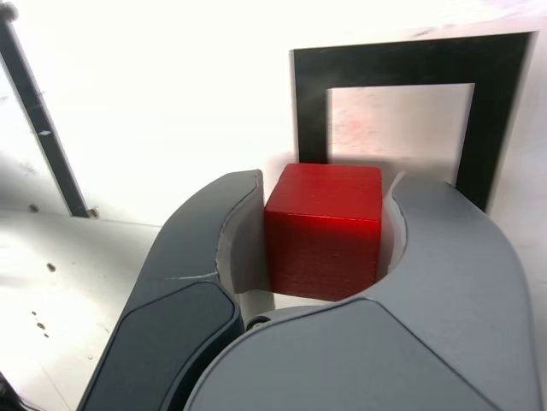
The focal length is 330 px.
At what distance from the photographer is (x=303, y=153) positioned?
18.1cm

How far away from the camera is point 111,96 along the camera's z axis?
0.656 ft

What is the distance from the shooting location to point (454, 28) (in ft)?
0.441

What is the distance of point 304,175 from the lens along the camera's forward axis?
0.453 feet

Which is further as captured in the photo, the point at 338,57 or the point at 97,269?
the point at 97,269

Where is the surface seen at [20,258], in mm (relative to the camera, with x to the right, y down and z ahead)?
(-244, 51, 321)

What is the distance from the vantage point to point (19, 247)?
312 millimetres

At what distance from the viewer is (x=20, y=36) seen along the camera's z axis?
0.199 m

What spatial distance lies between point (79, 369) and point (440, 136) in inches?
18.35

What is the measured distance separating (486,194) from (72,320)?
0.391 meters

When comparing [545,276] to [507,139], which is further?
[545,276]

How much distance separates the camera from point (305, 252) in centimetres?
12.1

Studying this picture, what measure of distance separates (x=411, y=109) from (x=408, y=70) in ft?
0.056

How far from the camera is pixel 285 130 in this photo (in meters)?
0.177

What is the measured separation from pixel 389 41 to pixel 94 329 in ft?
1.212

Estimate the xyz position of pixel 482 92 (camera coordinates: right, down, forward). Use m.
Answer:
(0.091, -0.049, 0.142)

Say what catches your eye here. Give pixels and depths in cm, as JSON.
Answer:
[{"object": "tabletop", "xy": [171, 104], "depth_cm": 19.0}]

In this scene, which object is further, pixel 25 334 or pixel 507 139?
pixel 25 334
